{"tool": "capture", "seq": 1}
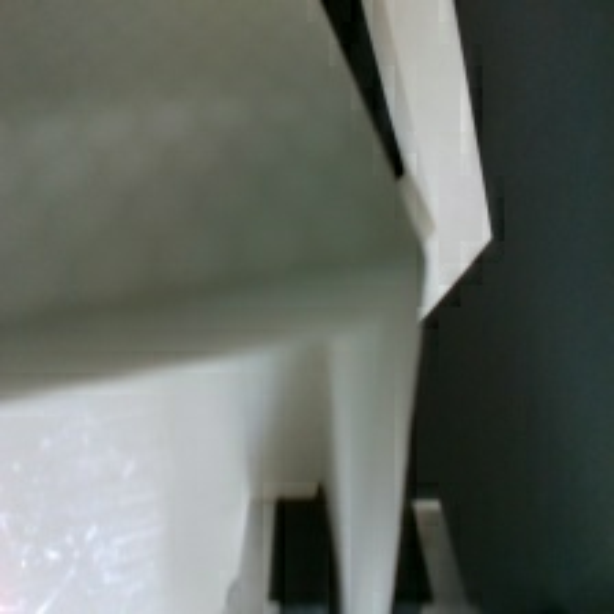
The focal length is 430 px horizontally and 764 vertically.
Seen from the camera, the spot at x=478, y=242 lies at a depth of 18 cm.
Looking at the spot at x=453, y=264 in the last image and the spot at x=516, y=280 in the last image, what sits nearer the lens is the spot at x=453, y=264 in the last image.
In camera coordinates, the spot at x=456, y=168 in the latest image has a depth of 16 cm.
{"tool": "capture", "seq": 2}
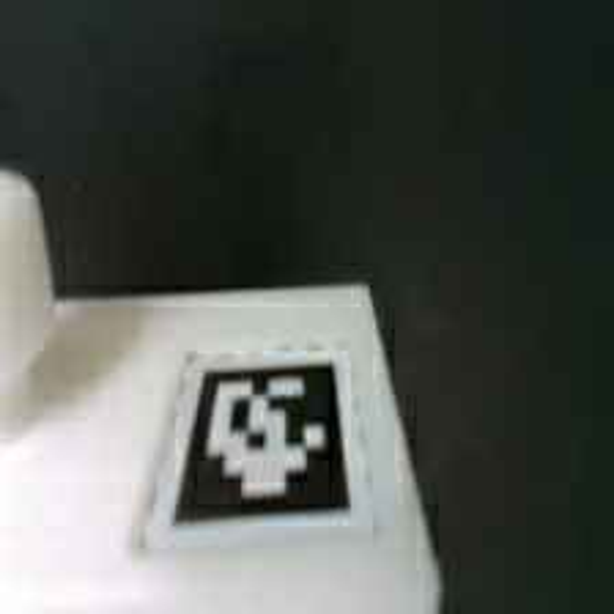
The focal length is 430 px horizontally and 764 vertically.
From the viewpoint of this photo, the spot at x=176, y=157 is 12 cm away.
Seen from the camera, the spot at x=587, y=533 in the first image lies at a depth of 34 cm.
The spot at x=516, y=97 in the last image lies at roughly 12 cm from the camera.
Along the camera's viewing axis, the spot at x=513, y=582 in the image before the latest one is 33 cm out.
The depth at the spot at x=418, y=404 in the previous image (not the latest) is 24 cm.
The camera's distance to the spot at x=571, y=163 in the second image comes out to 13 cm.
